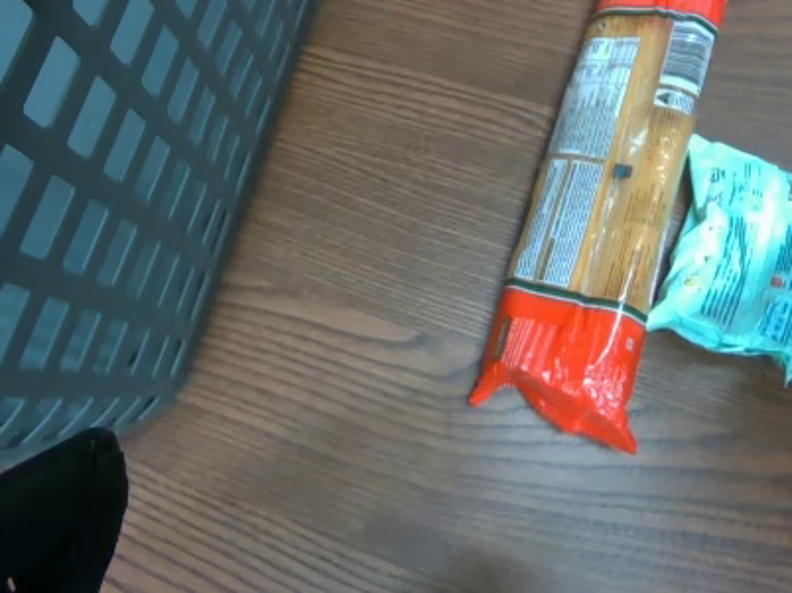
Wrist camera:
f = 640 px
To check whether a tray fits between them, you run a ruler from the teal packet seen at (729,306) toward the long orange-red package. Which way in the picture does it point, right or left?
Left
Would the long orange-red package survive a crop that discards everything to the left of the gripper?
Yes
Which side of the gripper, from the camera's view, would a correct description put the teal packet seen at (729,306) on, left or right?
Right
